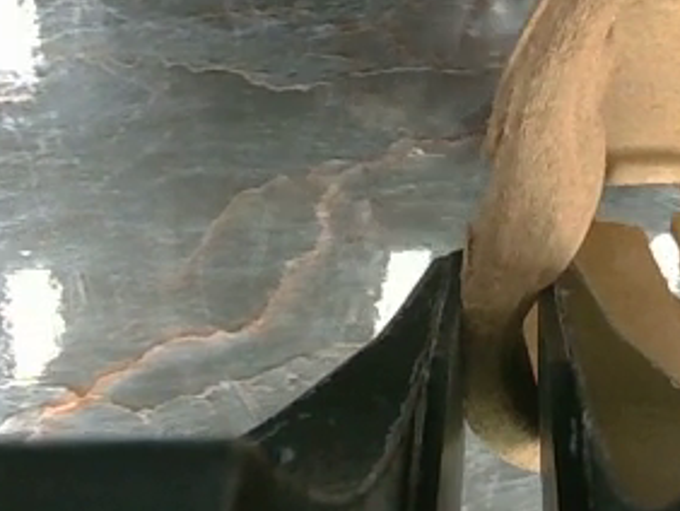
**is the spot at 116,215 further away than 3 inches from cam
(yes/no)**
Yes.

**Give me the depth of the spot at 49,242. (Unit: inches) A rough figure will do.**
7 inches or so.

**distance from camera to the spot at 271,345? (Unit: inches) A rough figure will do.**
Roughly 7 inches.

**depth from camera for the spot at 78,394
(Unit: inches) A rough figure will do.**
About 7 inches.

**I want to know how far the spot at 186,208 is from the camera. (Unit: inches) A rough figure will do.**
Depth: 7 inches.

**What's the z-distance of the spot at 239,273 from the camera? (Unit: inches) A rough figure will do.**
Roughly 7 inches.

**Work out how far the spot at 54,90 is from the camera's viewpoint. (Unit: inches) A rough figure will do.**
About 6 inches.

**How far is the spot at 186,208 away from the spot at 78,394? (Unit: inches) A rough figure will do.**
It comes to 2 inches.

